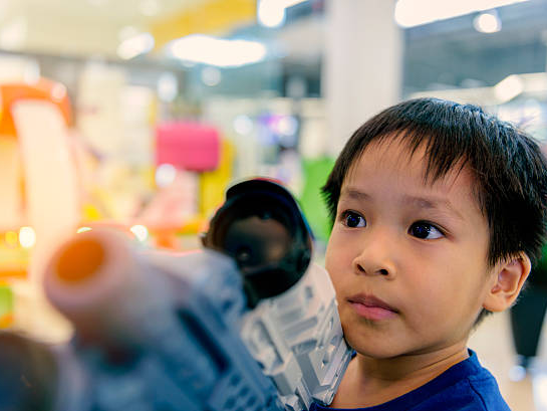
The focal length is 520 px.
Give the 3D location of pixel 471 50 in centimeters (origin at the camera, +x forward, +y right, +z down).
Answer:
(410, 155, -121)

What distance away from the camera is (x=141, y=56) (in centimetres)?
428

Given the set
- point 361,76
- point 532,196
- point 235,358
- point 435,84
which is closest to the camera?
point 235,358

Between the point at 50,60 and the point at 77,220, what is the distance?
2.85 metres

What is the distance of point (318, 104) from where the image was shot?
8.29 m

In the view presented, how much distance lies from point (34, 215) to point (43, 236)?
0.33 ft

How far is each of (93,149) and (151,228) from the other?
2.00 m

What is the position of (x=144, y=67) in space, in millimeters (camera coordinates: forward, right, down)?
(4081, -1013, -1076)

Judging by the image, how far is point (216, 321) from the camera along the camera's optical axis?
21cm

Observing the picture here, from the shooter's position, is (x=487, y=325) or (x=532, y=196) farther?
(x=487, y=325)

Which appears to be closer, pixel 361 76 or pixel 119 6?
pixel 361 76

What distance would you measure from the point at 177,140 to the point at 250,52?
2004 mm

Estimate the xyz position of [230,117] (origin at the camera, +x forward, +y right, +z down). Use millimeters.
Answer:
(4471, -370, -757)

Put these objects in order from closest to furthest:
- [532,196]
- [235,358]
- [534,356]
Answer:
[235,358], [532,196], [534,356]

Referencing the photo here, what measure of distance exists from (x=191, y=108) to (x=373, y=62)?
2195mm

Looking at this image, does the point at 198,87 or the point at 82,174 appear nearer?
the point at 82,174

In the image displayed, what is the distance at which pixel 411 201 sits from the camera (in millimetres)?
433

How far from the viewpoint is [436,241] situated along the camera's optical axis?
1.44ft

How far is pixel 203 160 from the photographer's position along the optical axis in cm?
285

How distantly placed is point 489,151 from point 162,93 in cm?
395

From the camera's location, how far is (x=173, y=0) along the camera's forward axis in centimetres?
425

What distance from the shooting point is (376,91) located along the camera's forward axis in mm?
2414

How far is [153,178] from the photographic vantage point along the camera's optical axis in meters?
4.18
